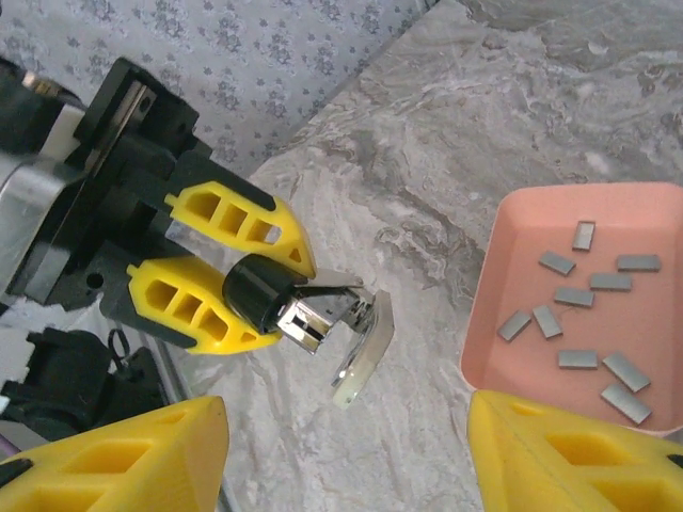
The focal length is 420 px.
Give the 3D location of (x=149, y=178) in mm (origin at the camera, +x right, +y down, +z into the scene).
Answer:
(-69, -28, 148)

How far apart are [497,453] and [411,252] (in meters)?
0.355

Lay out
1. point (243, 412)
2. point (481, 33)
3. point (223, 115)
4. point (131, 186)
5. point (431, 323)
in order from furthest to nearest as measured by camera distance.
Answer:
point (223, 115), point (481, 33), point (243, 412), point (431, 323), point (131, 186)

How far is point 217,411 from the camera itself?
0.088m

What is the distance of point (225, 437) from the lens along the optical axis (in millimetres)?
95

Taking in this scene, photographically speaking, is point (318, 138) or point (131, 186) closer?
point (131, 186)

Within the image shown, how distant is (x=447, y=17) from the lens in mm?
675

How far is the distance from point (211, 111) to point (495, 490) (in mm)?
690

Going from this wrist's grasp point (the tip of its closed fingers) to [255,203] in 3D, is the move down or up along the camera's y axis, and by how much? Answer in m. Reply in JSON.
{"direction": "up", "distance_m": 0.056}

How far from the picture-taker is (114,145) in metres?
0.152

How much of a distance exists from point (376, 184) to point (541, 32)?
29.7cm

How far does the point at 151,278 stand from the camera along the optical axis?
15.4 cm

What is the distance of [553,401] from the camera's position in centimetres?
28.9

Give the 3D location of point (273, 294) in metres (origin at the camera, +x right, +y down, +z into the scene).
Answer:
(-0.026, 0.014, 0.155)

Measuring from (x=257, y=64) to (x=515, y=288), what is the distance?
543 mm

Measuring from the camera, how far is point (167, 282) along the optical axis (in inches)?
6.13

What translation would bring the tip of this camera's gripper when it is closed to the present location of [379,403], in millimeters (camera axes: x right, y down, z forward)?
(30, 89, 258)

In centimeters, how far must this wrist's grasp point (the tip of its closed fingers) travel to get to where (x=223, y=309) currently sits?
8.6

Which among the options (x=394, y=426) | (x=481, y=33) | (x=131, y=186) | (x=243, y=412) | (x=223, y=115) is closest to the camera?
(x=131, y=186)

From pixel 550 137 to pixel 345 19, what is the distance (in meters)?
0.453

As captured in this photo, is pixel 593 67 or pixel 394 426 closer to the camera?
pixel 394 426

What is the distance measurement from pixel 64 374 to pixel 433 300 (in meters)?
0.336

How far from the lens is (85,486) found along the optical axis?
58mm

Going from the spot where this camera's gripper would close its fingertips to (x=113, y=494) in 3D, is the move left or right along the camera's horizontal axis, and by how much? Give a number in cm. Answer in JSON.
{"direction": "left", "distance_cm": 3.2}

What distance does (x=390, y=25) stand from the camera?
0.763 m

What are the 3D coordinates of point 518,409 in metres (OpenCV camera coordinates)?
(0.034, 0.030, 0.081)

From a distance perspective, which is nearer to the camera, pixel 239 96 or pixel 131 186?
pixel 131 186
